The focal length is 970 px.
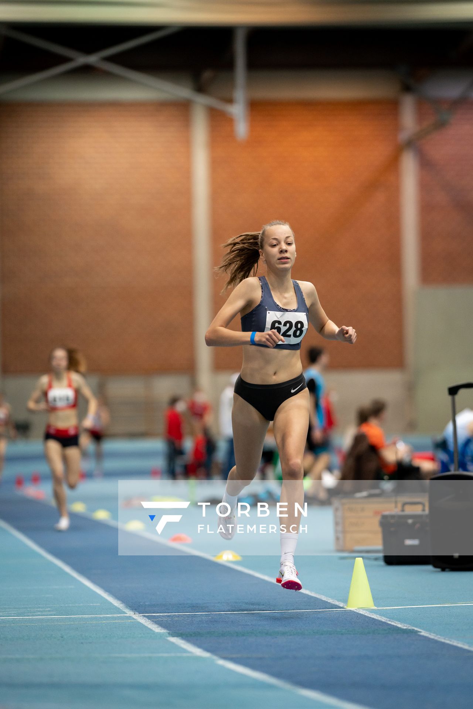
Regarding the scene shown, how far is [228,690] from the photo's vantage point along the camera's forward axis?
156 inches

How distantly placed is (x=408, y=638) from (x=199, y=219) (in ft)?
83.0

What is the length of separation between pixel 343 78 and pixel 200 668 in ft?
91.3

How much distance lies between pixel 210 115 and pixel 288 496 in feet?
82.5

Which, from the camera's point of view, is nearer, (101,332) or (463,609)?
(463,609)

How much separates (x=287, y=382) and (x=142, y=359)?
24.0 m

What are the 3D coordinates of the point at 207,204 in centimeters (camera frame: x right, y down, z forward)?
(-89, -457, 2959)

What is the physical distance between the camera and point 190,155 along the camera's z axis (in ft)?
97.1

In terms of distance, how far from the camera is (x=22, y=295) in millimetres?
29359

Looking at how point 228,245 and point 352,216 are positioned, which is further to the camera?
point 352,216

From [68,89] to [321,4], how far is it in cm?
1488

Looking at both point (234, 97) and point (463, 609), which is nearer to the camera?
point (463, 609)

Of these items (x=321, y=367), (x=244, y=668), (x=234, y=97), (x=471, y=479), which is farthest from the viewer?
(x=234, y=97)

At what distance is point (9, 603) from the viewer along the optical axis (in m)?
6.32

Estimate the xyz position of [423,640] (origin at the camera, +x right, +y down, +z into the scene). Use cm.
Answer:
(94, 144, 489)

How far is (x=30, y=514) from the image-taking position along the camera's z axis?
42.9 feet

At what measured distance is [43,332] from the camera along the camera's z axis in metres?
29.4

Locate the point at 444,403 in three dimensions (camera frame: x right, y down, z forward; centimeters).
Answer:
(631, 149, 2958)

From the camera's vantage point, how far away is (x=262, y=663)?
4449 mm

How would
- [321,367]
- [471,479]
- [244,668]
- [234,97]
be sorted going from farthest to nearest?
[234,97], [321,367], [471,479], [244,668]

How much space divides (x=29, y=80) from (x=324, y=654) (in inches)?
881

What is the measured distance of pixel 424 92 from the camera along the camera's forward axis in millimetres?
29844

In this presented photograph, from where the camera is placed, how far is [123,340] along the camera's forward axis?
29688 millimetres
